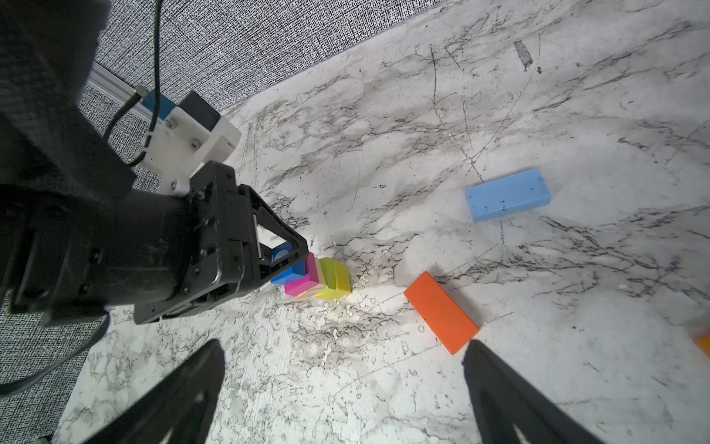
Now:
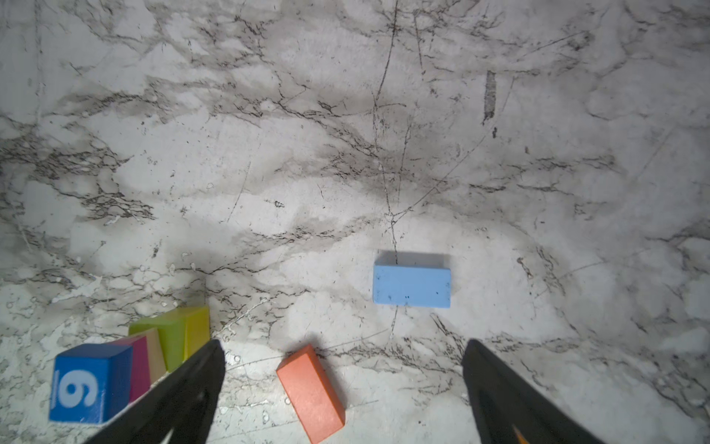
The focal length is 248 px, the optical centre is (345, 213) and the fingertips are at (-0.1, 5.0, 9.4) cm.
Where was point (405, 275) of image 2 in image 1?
[493, 186]
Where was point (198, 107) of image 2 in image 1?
[327, 157]
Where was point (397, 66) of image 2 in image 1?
[442, 77]
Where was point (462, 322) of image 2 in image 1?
[579, 214]
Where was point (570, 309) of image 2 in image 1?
out of view
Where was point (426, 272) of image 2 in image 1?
[512, 177]
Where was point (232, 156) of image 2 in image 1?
[349, 172]
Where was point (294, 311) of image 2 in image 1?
[409, 252]
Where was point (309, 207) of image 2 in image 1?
[403, 179]
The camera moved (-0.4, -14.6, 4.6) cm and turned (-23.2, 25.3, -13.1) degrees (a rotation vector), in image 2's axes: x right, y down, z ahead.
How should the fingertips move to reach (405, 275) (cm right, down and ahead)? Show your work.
In image 1: (493, 186)
Lens distortion: small
Corrected for the turn = (493, 186) rotated by (23.2, -25.3, 13.1) degrees = (390, 108)
Disparity in y = 108 - 275 = -167 px
Pixels from centre = 108 - 213 = -105 px
Depth = (focal length * move down - pixels from centre * move ahead) / disparity = (248 * (-14.6) - (-105) * 4.6) / (-167) = (-3620.8 - (-483)) / (-167) = -3137.8 / (-167) = 18.8 cm
Right of the camera: about 4.6 cm
Down from the camera: about 4.4 cm
Offset = (right, down, depth) - fingertips = (4.6, 4.4, 18.8) - (-0.1, 5.0, 9.4) = (4.7, -0.6, 9.4) cm
Between the fingers? no
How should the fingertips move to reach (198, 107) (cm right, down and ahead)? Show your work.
In image 1: (327, 157)
Lens distortion: small
Corrected for the turn = (327, 157) rotated by (23.2, -25.3, 13.1) degrees = (220, -7)
Disparity in y = -7 - 107 = -114 px
Pixels from centre = -7 - 213 = -220 px
Depth = (focal length * move down - pixels from centre * move ahead) / disparity = (248 * (-14.6) - (-220) * 4.6) / (-114) = (-3620.8 - (-1012)) / (-114) = -2608.8 / (-114) = 22.9 cm
Right of the camera: about -13.6 cm
Down from the camera: about -9.2 cm
Offset = (right, down, depth) - fingertips = (-13.6, -9.2, 22.9) - (-0.1, 5.0, 9.4) = (-13.5, -14.2, 13.5) cm
Between the fingers? no
